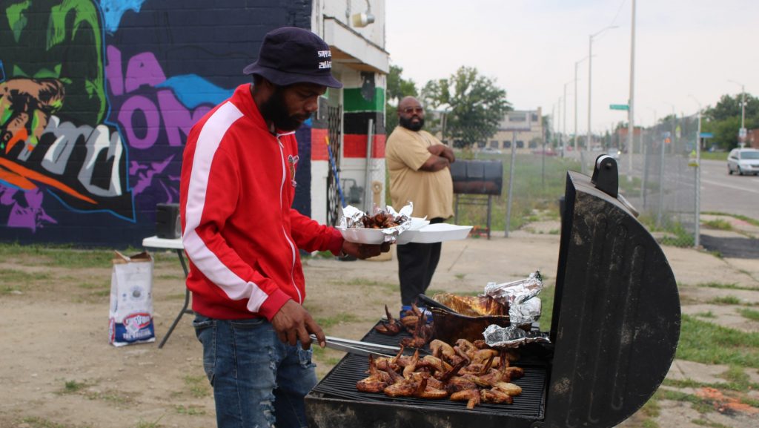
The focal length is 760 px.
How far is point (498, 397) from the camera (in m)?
2.75
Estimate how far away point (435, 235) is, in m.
3.49
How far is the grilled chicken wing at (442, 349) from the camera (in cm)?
319.1
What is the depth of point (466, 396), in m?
2.74
